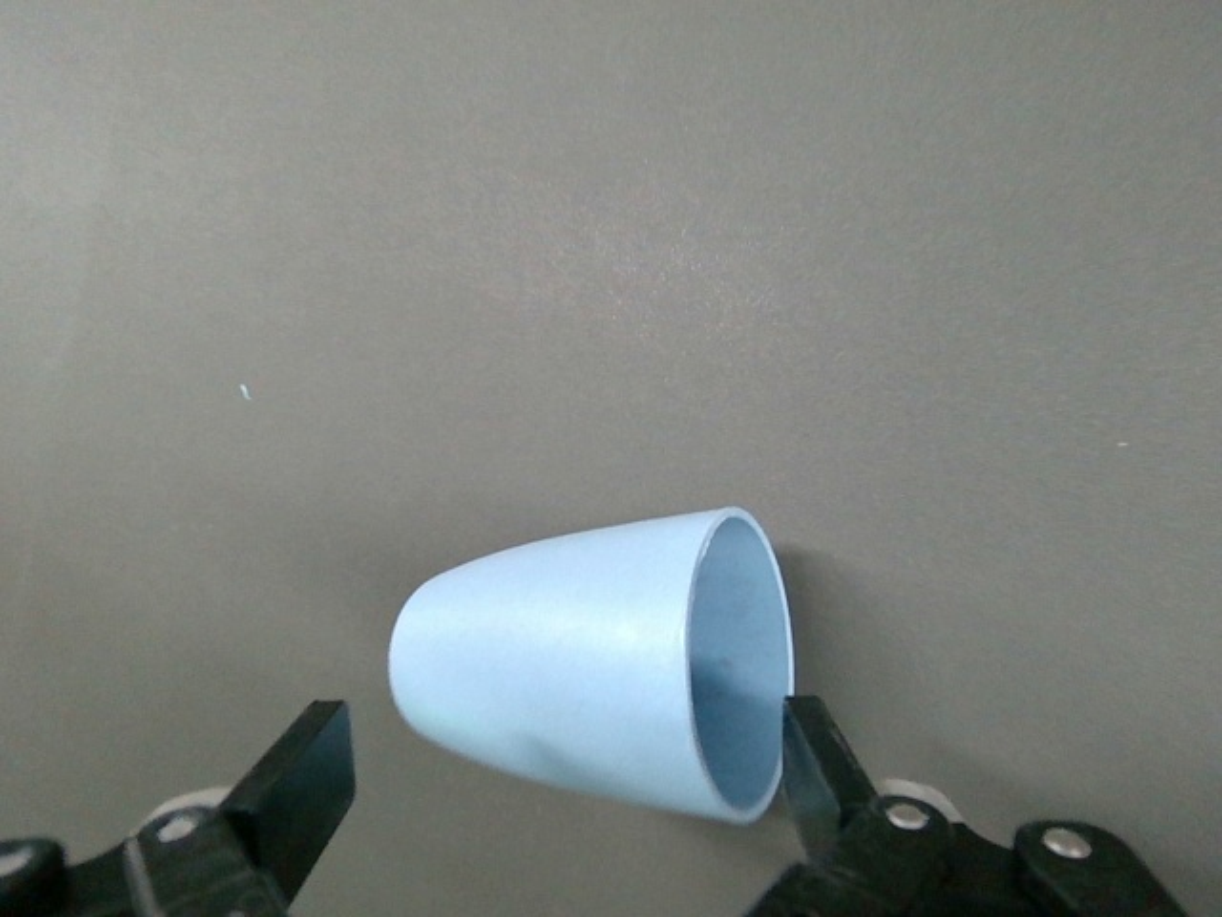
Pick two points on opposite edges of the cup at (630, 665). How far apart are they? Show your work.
Actual size ≈ 11.4 cm
Edges: (390, 665), (791, 665)
Apparent size = 791 − 390 = 401 px
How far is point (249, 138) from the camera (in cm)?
34.3
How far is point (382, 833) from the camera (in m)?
0.290
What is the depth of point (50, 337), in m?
0.399
